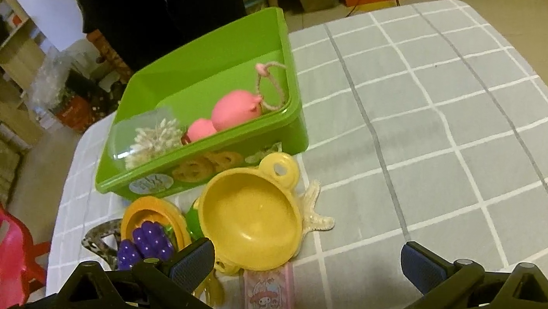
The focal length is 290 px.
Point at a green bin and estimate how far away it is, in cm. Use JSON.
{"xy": [188, 79], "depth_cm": 38.9}
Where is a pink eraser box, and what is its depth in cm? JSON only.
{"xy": [268, 292], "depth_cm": 20.7}
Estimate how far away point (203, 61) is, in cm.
36.8
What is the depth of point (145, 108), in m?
0.376
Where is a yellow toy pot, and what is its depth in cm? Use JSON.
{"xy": [248, 213], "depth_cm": 22.1}
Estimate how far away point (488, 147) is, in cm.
22.7
